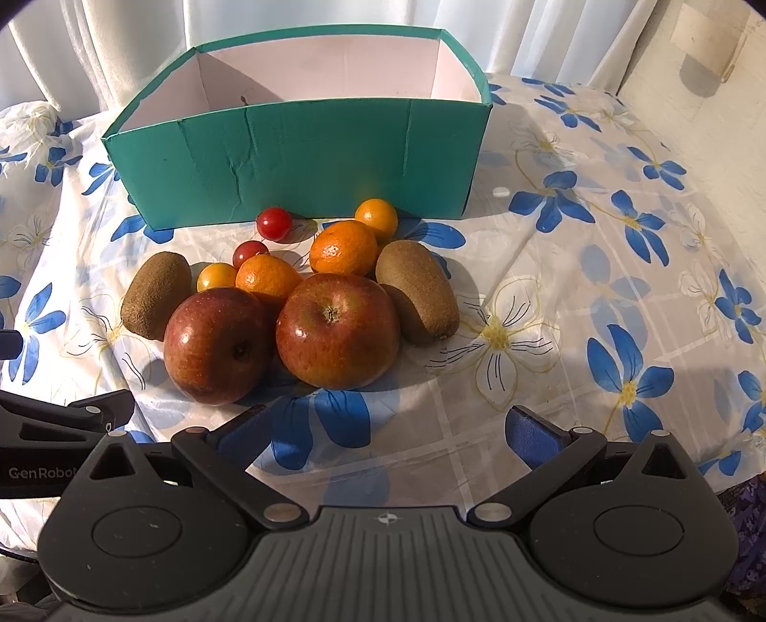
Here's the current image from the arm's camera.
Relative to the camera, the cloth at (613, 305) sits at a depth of 9.8 inches.
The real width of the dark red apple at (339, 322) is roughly 2.5 inches.
